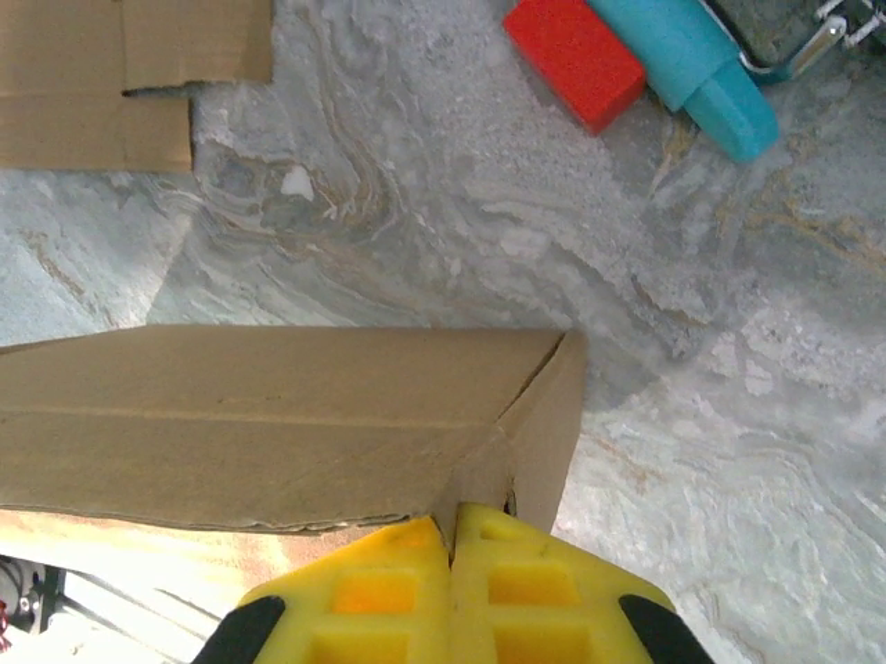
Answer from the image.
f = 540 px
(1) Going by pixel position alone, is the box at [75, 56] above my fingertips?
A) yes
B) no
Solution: A)
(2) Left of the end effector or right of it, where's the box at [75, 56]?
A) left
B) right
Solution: A)
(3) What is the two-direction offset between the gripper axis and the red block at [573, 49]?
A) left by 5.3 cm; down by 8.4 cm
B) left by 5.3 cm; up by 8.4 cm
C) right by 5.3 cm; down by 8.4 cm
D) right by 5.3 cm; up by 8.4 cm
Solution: D)
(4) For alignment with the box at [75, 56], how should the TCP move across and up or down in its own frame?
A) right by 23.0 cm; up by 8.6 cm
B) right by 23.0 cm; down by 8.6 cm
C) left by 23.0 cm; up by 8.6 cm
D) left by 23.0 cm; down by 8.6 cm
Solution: C)
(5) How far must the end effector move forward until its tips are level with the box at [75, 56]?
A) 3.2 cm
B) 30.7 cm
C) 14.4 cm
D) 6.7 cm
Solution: B)
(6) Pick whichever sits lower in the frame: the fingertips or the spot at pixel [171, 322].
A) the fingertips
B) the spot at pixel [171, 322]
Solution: A)
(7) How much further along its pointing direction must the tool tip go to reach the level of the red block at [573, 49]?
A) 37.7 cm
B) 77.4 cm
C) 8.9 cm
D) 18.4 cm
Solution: D)
